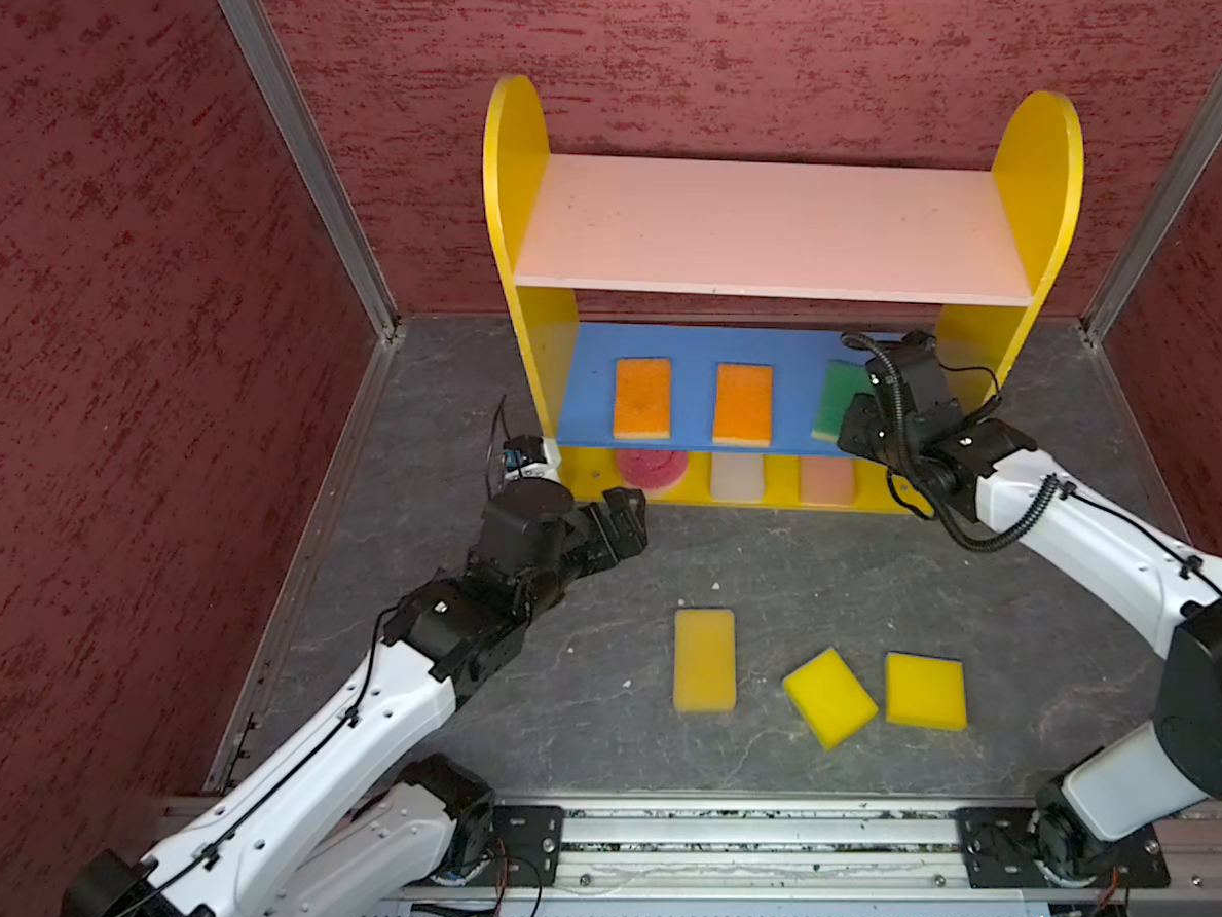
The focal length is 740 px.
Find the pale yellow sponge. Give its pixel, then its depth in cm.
(704, 644), 87.9 cm
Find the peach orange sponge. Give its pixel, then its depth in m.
(822, 480), 1.001 m
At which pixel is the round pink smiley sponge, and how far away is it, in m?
(653, 469), 0.998 m
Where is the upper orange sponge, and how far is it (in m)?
(642, 388), 0.939 m
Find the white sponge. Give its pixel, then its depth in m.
(736, 477), 0.996 m
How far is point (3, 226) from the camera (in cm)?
58.9
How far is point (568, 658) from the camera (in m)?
0.880
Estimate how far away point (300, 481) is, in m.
1.025
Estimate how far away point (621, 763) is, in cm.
80.8
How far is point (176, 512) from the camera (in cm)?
78.5
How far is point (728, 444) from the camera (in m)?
0.910
